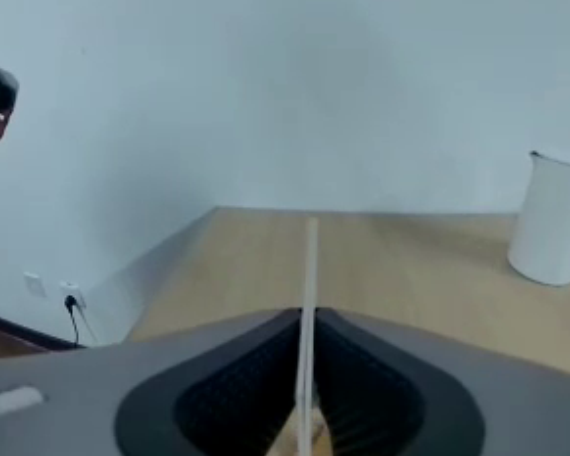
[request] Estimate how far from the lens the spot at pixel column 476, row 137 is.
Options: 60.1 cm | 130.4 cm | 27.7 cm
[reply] 60.1 cm
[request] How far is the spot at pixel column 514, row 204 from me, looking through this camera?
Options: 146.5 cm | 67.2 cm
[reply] 67.2 cm
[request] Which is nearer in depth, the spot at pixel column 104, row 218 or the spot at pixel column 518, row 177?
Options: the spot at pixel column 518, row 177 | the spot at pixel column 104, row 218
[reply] the spot at pixel column 518, row 177
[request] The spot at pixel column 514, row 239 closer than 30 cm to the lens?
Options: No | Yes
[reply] No
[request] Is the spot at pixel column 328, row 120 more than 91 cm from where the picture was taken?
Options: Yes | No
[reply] No
